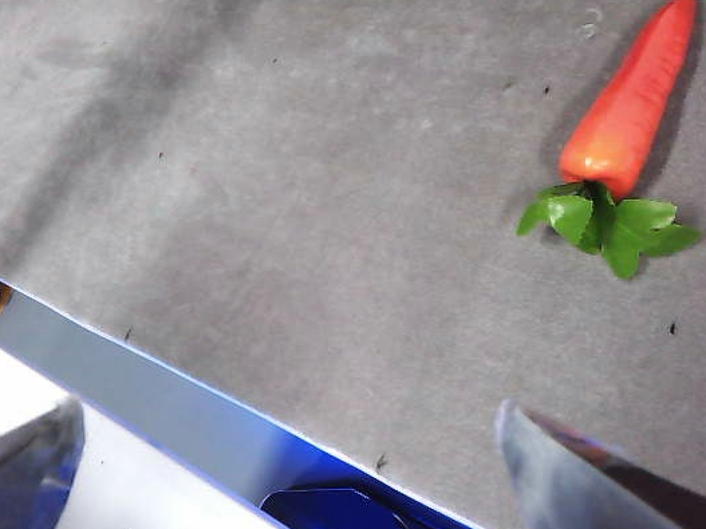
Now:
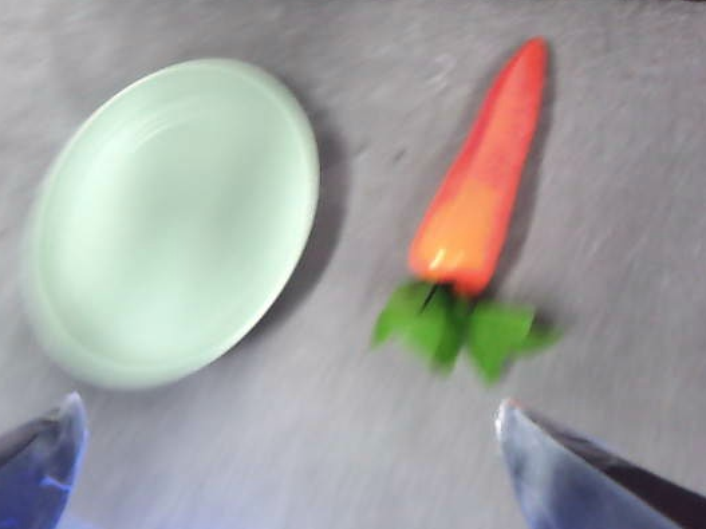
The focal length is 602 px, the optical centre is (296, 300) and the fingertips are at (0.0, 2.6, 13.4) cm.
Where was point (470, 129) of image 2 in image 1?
[621, 63]
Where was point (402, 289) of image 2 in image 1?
[549, 190]
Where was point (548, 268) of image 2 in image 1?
[689, 183]
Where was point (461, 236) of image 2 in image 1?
[611, 143]
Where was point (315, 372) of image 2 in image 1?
[457, 264]
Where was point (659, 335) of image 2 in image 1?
out of view
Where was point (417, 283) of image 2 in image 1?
[564, 184]
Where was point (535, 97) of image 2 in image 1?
[684, 39]
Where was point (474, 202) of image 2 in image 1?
[625, 117]
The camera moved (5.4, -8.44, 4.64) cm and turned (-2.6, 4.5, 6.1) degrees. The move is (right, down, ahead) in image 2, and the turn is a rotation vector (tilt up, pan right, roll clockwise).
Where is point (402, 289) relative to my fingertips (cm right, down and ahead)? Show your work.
Match in image 1: (549, 190)
Lens distortion: small
With the camera's turn undone = (549, 190) rotated by (2.6, -4.5, -6.1) degrees = (483, 142)
Parallax in y = 142 − 289 = -147 px
Pixels from centre = 142 − 300 = -158 px
Depth = (focal length × move down − pixels from centre × move ahead) / parallax = (602 × (-8.44) − (-158) × 4.64) / (-147) = (-5080.88 − (-733.12)) / (-147) = -4347.76 / (-147) = 29.6 cm
Right of the camera = (x − centre x) × depth / focal length = (402 − 296) × 29.6 / 602 = 5.2 cm
Down from the camera = (y − centre y) × depth / focal length = (289 − 300) × 29.6 / 602 = -0.5 cm
From the fingertips = (right, down, depth) − fingertips = (5.2, -0.5, 29.6) − (0.0, 2.6, 13.4) = (5.2, -3.1, 16.2) cm
Between the fingers? no
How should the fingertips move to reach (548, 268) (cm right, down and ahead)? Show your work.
Match in image 1: (689, 183)
Lens distortion: small
With the camera's turn undone = (689, 183) rotated by (2.6, -4.5, -6.1) degrees = (613, 123)
Parallax in y = 123 − 268 = -145 px
Pixels from centre = 123 − 300 = -177 px
Depth = (focal length × move down − pixels from centre × move ahead) / parallax = (602 × (-8.44) − (-177) × 4.64) / (-145) = (-5080.88 − (-821.28)) / (-145) = -4259.6 / (-145) = 29.4 cm
Right of the camera = (x − centre x) × depth / focal length = (548 − 296) × 29.4 / 602 = 12.3 cm
Down from the camera = (y − centre y) × depth / focal length = (268 − 300) × 29.4 / 602 = -1.6 cm
From the fingertips = (right, down, depth) − fingertips = (12.3, -1.6, 29.4) − (0.0, 2.6, 13.4) = (12.3, -4.2, 16.0) cm
Between the fingers? no
